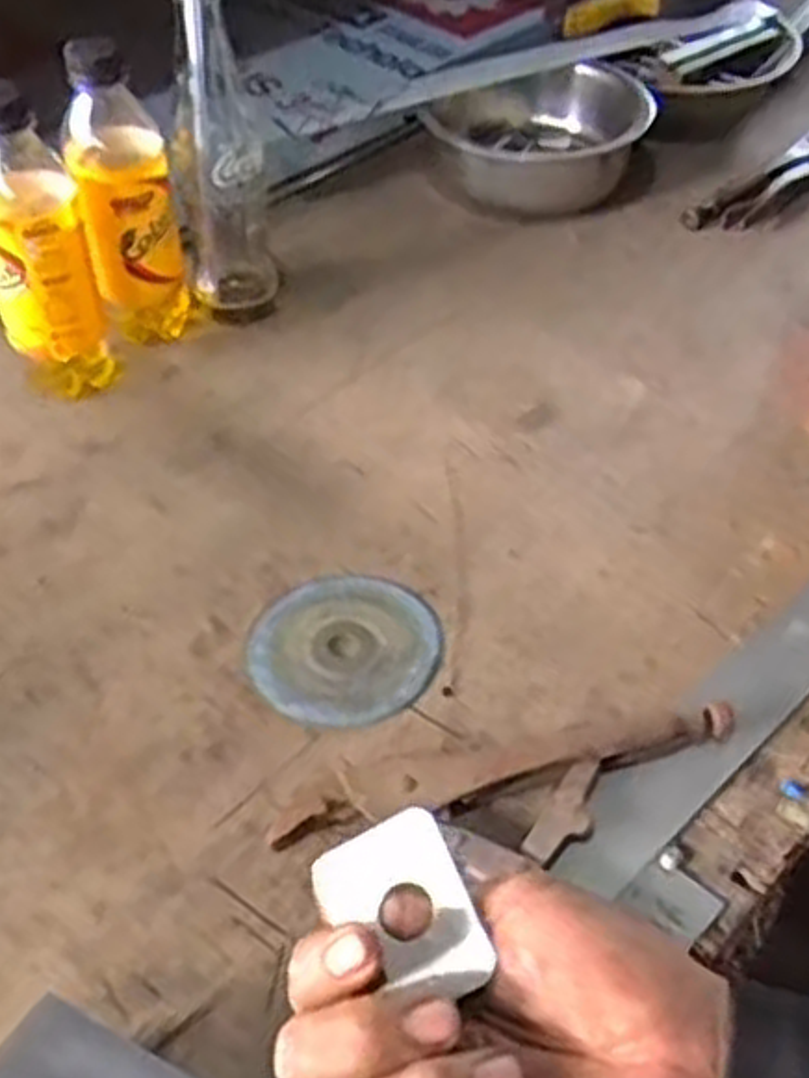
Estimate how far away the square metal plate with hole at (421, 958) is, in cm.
35.2
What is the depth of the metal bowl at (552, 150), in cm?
95.1
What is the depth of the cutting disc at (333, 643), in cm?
62.1
